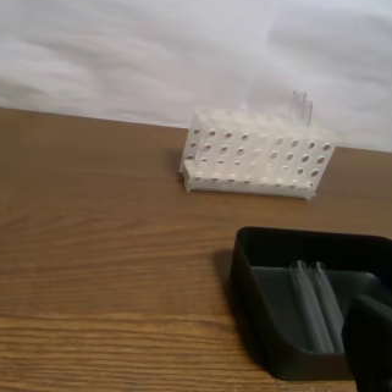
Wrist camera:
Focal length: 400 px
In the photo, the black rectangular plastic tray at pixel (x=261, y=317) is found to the right of the gripper.
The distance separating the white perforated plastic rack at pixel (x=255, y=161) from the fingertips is 0.432 meters.
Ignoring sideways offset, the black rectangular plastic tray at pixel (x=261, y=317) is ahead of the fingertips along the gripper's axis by 0.161 meters.
